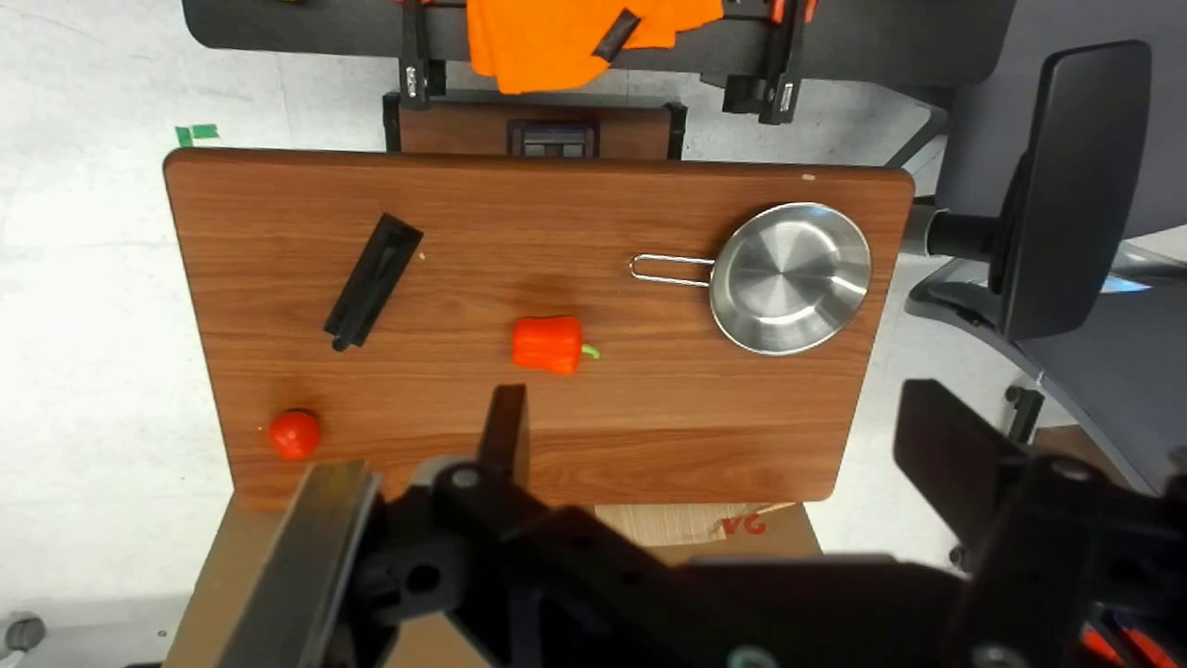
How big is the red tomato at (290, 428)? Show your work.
Actual span: about 4.2 cm
Endpoints: (278, 416), (313, 451)
Span in pixels = sqrt((313 - 278)^2 + (451 - 416)^2) = 49 px
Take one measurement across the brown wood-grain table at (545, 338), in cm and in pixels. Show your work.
Actual span: about 58.7 cm
Endpoints: (198, 328), (872, 348)
Span in pixels = sqrt((872 - 198)^2 + (348 - 328)^2) = 674 px
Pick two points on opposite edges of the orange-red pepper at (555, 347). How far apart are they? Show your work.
Actual span: about 4.6 cm
Endpoints: (555, 317), (555, 373)
Span in pixels = 373 - 317 = 56 px
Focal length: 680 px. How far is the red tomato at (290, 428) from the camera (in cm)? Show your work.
Distance = focal length * actual span / span in pixels = 680 * 4.2 / 49 = 58.3 cm
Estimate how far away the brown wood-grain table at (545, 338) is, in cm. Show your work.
Distance = focal length * actual span / span in pixels = 680 * 58.7 / 674 = 59.2 cm
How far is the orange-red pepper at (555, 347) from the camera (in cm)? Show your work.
Distance = focal length * actual span / span in pixels = 680 * 4.6 / 56 = 55.9 cm
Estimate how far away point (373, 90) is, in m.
1.183
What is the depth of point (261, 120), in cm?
119.0
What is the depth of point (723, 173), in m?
0.545
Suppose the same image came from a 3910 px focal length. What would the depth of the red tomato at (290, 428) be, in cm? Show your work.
Distance = focal length * actual span / span in pixels = 3910 * 4.2 / 49 = 335.1 cm
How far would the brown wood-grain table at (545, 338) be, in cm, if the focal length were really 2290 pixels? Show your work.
Distance = focal length * actual span / span in pixels = 2290 * 58.7 / 674 = 199.4 cm
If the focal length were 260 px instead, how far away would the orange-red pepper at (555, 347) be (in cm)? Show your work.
Distance = focal length * actual span / span in pixels = 260 * 4.6 / 56 = 21.4 cm
